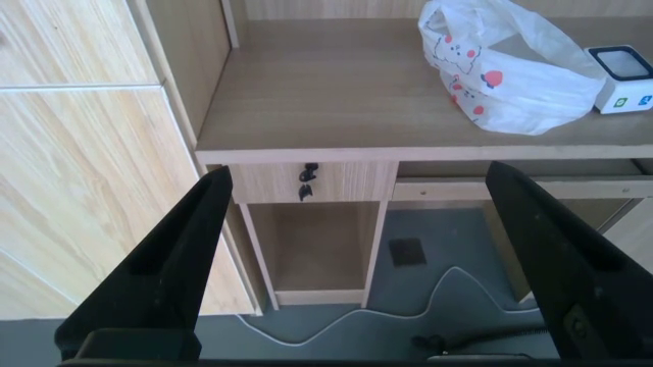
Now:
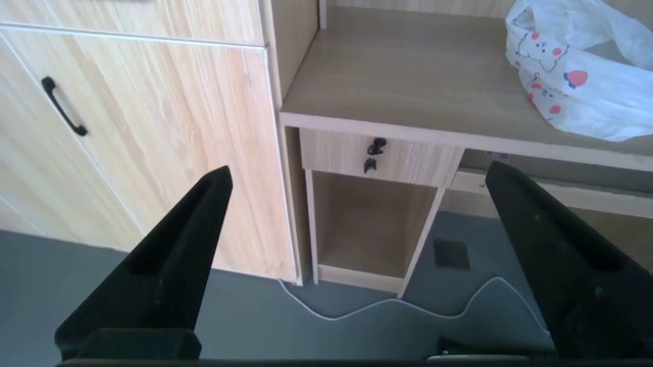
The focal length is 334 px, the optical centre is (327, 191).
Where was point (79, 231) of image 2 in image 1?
out of view
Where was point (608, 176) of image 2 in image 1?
[536, 166]
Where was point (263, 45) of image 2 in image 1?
[159, 83]
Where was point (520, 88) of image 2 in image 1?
[443, 89]
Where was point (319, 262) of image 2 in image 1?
[275, 289]
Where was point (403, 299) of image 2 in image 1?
[367, 308]
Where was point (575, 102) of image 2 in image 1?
[496, 101]
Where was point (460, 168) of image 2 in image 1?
[398, 179]
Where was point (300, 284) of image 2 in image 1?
[260, 314]
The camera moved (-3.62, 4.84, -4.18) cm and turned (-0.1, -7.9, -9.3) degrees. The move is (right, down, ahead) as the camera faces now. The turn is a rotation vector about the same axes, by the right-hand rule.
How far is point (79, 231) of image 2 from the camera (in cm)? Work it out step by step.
In image 1: out of view, so can't triangulate
Depth by eye: about 115.2 cm
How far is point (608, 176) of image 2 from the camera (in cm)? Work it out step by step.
In image 1: (536, 166)
Lens distortion: small
With the camera's turn undone = (536, 166) rotated by (0.1, 7.9, 9.3) degrees = (608, 204)
Parallax in y = 204 - 176 = 28 px
Pixels from centre = 204 - 191 = 13 px
Depth = (focal length * move down - pixels from centre * move ahead) / parallax = (334 * 4.84 - 13 * (-4.18)) / 28 = (1616.56 - (-54.34)) / 28 = 1670.9 / 28 = 59.7 cm
